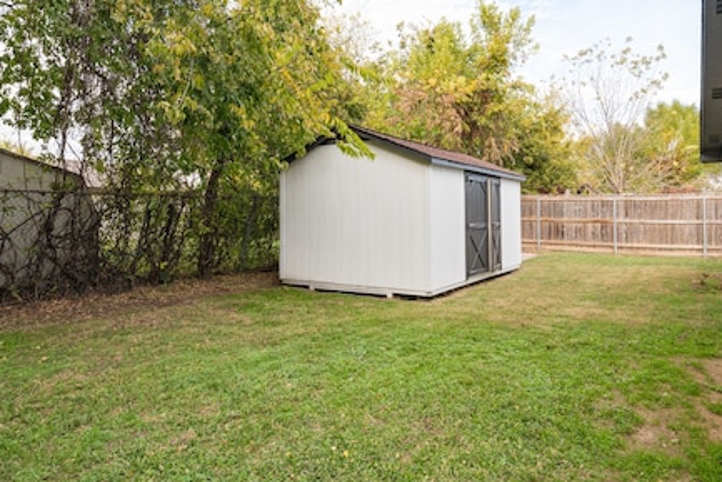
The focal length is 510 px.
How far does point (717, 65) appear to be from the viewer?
25.1 ft

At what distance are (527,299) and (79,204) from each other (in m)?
6.49

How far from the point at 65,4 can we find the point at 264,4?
2182 mm

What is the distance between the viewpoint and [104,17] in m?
5.47

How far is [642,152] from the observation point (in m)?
20.9

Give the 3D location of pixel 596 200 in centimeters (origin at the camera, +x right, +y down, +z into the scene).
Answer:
(654, -111, 1399)

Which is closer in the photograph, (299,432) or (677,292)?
(299,432)

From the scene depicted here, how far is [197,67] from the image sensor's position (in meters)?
4.92

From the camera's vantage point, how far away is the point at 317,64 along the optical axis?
5.69m

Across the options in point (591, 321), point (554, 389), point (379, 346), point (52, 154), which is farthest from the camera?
point (52, 154)

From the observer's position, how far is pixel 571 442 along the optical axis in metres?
2.78

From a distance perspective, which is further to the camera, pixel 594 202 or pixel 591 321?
pixel 594 202

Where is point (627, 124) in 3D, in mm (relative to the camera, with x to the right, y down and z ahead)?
(10409, -4550, 19592)

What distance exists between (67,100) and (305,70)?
11.4 feet

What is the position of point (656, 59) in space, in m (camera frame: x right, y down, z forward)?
(10.89, -6.70, 18.48)

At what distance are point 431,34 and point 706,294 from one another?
1633 cm

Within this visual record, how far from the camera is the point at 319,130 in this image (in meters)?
5.83

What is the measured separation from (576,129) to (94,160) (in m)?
18.6

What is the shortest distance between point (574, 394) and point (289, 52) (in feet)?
13.1

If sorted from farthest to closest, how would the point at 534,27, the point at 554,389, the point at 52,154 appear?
1. the point at 534,27
2. the point at 52,154
3. the point at 554,389

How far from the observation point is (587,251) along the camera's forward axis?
14.2 meters

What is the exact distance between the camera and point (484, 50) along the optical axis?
62.3 ft

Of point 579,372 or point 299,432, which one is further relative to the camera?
point 579,372
